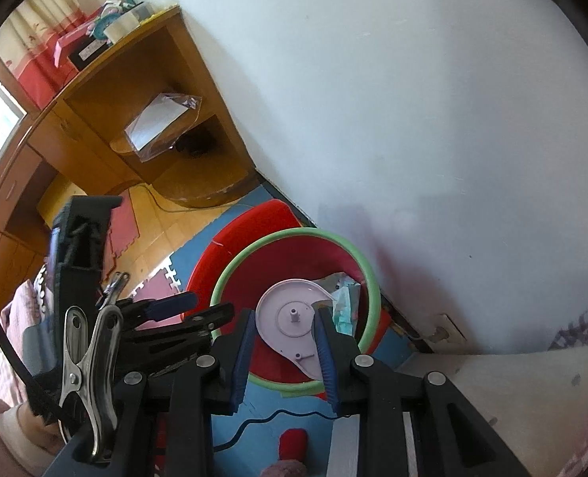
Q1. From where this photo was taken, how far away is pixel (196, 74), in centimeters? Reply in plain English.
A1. Pixel (196, 74) sits 52.1 centimeters from the camera.

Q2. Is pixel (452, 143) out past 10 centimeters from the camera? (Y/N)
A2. Y

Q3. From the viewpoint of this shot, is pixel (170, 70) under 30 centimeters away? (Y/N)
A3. N

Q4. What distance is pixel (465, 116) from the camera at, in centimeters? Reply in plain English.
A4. Pixel (465, 116) sits 14.4 centimeters from the camera.

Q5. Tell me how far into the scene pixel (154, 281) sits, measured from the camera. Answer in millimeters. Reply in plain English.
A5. Pixel (154, 281) has a depth from the camera of 963 millimeters.

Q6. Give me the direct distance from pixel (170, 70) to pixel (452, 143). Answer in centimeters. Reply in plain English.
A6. The 3D distance between pixel (170, 70) and pixel (452, 143) comes to 89.6 centimeters.

